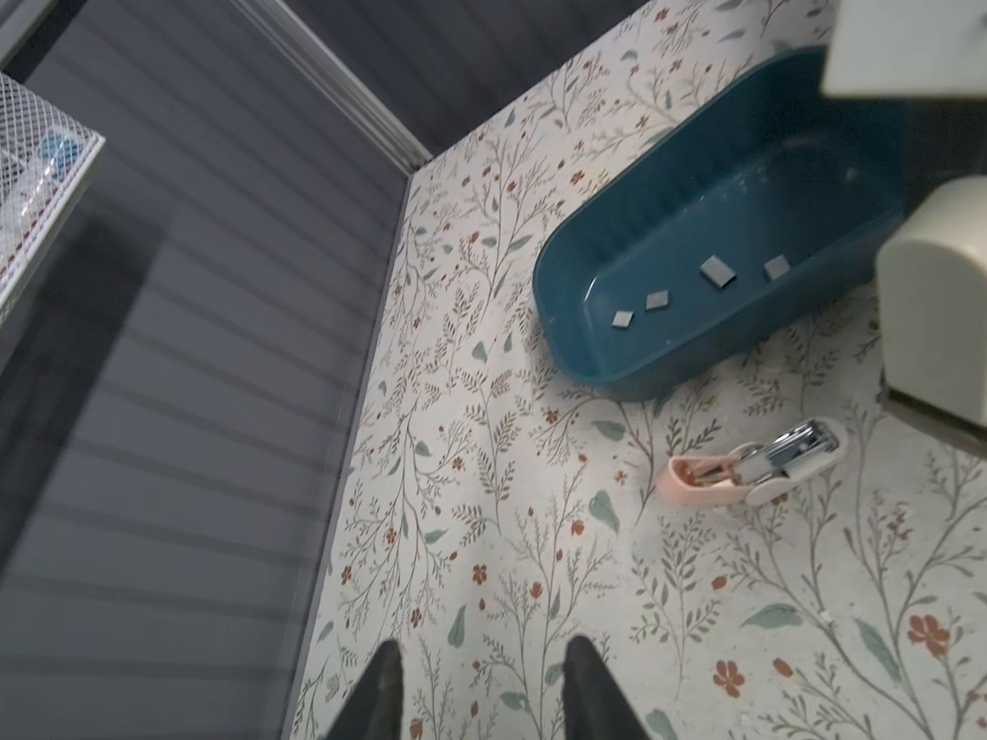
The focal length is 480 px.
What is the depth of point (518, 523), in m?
0.410
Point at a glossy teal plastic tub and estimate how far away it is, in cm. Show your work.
Location: (776, 175)
Opposite edges: (657, 144), (795, 319)
Apparent size = √((795 − 657)² + (319 − 144)²) = 223 px
True size ≈ 16.7 cm
Distance from the camera = focal length × true size / apparent size = 480 × 16.7 / 223 = 35.9 cm
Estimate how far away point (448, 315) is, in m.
0.593
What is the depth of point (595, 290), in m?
0.443
